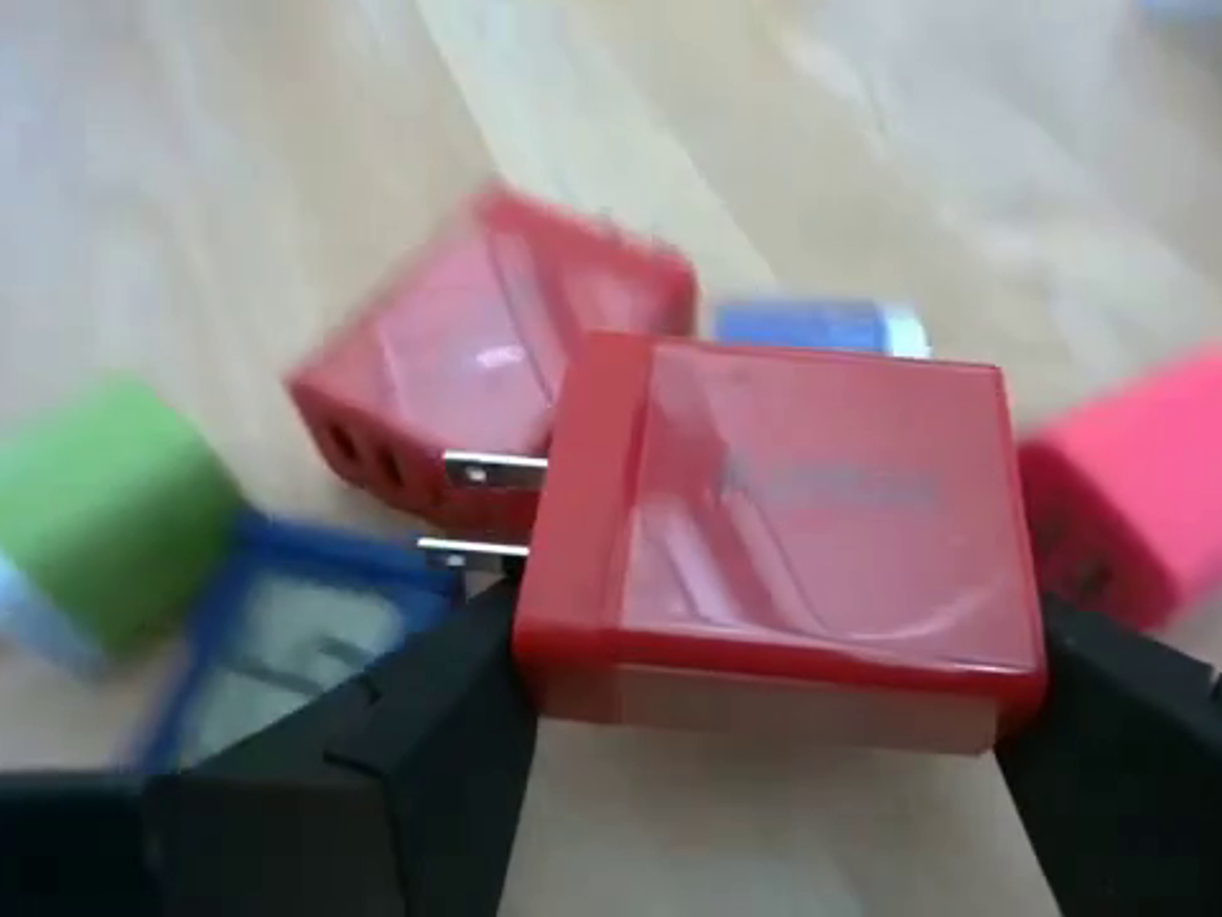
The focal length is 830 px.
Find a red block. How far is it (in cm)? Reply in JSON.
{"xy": [434, 378], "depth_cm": 12.9}
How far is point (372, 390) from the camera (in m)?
0.127
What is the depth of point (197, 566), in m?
0.124
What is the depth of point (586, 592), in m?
0.084
